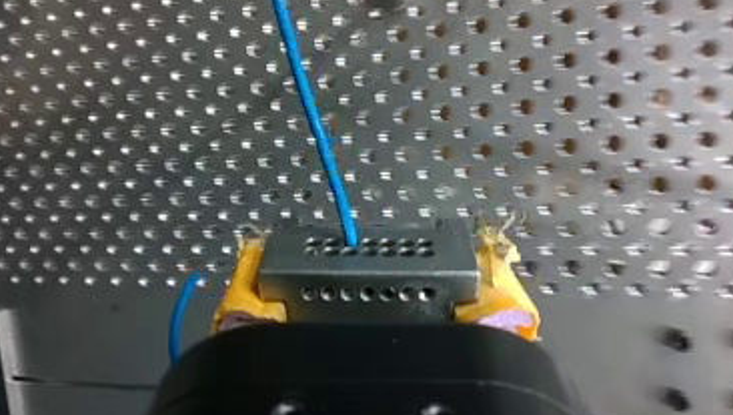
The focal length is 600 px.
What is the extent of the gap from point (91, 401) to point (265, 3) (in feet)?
0.913

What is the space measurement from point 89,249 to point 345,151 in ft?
0.599

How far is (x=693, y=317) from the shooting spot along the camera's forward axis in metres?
0.290

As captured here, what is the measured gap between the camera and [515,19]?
0.300m

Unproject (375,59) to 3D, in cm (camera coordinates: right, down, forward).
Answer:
(0.5, -7.8, 32.2)

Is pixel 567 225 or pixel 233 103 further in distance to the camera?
pixel 233 103

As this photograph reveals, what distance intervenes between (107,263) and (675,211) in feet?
1.075

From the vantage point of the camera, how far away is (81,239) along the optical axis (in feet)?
1.264

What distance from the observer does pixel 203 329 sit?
0.368m

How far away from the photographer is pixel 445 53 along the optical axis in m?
0.310

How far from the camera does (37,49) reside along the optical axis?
37.8cm

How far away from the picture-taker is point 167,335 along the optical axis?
0.375 metres

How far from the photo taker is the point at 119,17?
1.182 feet

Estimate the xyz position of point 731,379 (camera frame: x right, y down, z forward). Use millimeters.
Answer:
(176, 83, 287)

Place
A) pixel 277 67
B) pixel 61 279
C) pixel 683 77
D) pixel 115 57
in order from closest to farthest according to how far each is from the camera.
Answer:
pixel 683 77 → pixel 277 67 → pixel 115 57 → pixel 61 279

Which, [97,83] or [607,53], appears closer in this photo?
[607,53]

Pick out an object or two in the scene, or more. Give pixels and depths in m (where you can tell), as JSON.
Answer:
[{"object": "grey connector", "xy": [365, 249]}, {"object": "blue cable", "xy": [313, 109]}, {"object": "perforated worktop", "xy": [593, 129], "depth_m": 0.296}]

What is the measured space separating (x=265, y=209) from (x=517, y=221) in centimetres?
14.2
